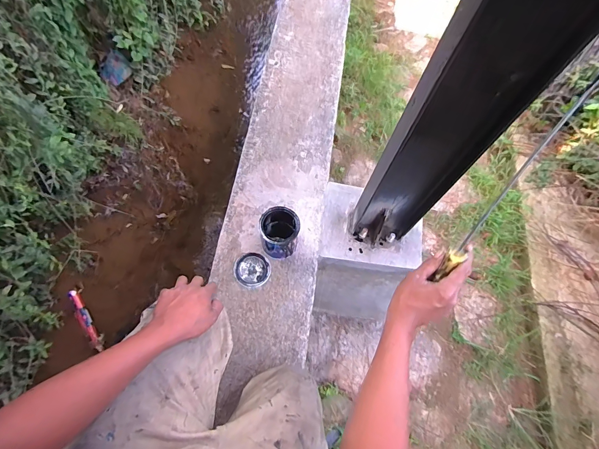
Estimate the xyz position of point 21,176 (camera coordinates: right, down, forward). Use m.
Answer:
(-1.123, -0.195, 1.289)

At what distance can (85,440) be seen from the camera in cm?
45.6

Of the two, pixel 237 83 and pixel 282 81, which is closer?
pixel 282 81

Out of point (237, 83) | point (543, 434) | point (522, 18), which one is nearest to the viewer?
point (522, 18)

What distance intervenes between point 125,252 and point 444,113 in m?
1.609

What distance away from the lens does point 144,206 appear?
1.749 meters

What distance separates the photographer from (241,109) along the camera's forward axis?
2119 millimetres

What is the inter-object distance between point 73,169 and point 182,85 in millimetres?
960

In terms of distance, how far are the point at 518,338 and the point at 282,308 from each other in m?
1.265

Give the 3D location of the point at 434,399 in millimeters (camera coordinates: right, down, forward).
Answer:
(584, 761, 1438)

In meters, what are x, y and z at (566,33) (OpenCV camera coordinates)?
(0.350, -0.251, 0.457)

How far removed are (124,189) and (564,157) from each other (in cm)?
243.2

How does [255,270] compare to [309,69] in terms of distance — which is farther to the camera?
[309,69]

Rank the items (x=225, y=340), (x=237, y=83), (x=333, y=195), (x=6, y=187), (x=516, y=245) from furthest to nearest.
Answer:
(x=237, y=83), (x=516, y=245), (x=6, y=187), (x=333, y=195), (x=225, y=340)

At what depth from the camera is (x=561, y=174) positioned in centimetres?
188.4

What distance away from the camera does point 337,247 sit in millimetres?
997

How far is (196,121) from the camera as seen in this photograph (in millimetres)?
2068

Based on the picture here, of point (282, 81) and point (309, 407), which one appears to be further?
point (282, 81)

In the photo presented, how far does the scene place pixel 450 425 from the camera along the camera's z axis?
138.8 cm

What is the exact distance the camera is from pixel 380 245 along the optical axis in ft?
3.301

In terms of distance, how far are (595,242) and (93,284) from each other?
2517mm

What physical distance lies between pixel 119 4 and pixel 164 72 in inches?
17.13

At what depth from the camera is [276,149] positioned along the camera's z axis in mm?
1128
